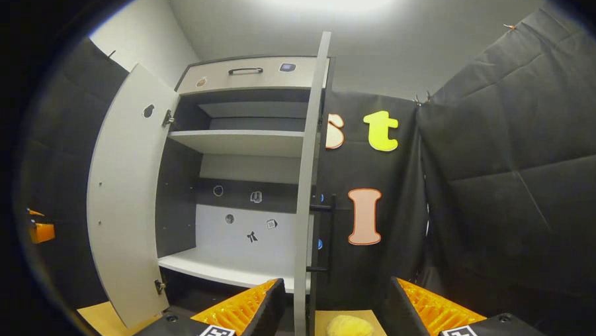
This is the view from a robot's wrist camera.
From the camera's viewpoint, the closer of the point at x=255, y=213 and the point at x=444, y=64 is the point at x=255, y=213.
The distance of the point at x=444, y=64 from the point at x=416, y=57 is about 207 mm.
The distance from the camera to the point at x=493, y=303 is 243 mm.
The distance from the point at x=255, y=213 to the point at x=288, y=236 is 120 mm.
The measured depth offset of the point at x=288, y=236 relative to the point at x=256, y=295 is 450 mm.
